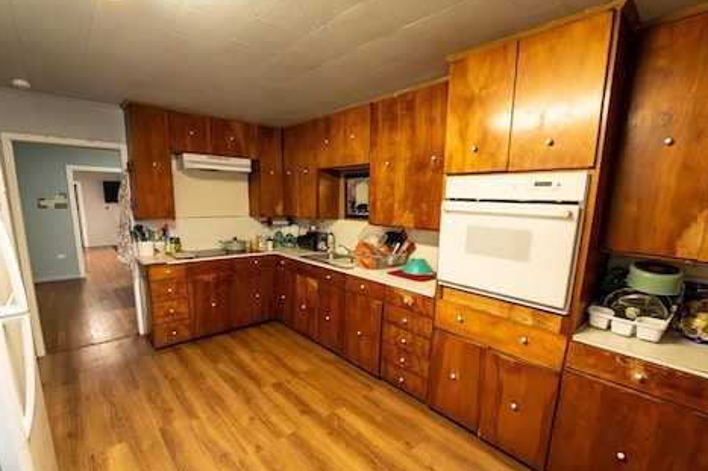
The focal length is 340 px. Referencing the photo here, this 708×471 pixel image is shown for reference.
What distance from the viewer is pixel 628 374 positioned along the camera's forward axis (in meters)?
1.51

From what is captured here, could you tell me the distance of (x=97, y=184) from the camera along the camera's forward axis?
829 cm

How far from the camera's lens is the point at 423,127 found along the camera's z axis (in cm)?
262

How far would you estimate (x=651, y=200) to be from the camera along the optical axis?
168 centimetres

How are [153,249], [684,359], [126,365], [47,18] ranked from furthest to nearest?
1. [153,249]
2. [126,365]
3. [47,18]
4. [684,359]

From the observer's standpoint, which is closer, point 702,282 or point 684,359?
point 684,359

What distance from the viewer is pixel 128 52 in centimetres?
211

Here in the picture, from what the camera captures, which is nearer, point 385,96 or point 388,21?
point 388,21

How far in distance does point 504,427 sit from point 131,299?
500 centimetres

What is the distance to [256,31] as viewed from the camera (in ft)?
6.24

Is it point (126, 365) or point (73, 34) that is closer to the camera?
point (73, 34)

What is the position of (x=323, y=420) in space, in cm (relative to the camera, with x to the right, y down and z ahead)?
(-21, 127, 215)

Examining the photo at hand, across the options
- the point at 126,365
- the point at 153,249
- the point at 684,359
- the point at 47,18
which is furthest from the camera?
the point at 153,249

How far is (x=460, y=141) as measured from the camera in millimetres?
2045

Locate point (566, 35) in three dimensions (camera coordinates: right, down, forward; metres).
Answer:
(0.95, -0.89, 1.69)

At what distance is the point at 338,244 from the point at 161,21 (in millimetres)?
2563

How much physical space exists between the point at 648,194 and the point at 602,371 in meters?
0.86

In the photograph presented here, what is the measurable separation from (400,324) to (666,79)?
189 cm

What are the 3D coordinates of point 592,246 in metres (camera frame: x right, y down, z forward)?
(1.12, 0.07, 1.68)

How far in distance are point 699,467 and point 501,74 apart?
1950 millimetres

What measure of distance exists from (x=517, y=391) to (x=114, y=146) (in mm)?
4017

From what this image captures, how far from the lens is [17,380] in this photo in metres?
1.03

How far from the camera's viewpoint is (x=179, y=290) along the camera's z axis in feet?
10.2
